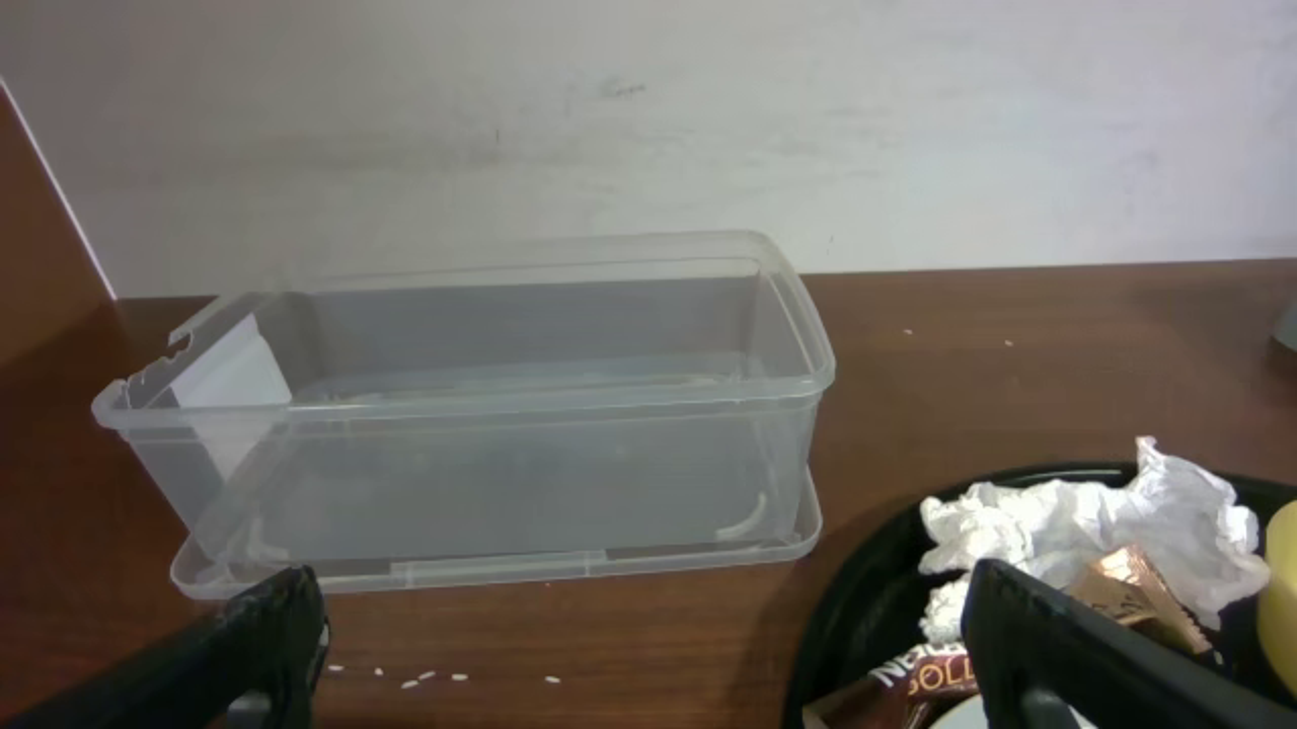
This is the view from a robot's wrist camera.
### Teleop here, how wide is the tub so I can set the jaws (millimetres)? Digits only.
288

